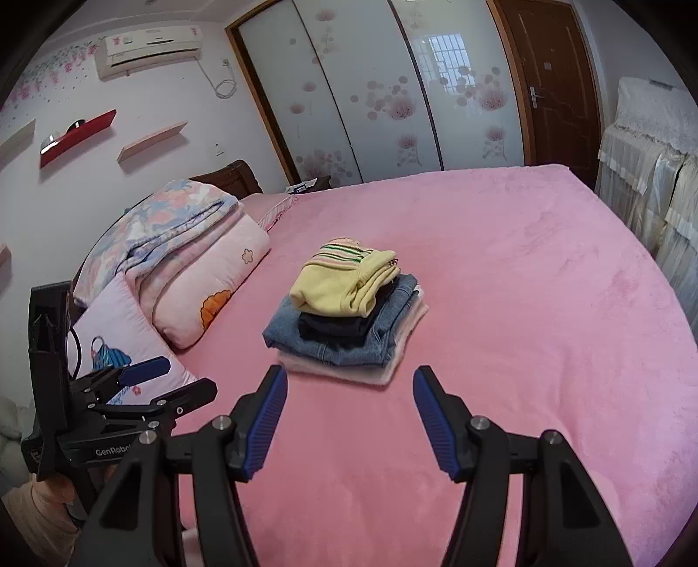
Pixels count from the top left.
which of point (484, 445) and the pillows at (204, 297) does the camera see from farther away pillows at (204, 297)
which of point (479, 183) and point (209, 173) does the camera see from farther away point (209, 173)
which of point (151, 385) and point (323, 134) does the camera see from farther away point (323, 134)
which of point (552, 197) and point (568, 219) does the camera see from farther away point (552, 197)
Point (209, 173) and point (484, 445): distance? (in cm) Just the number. 194.9
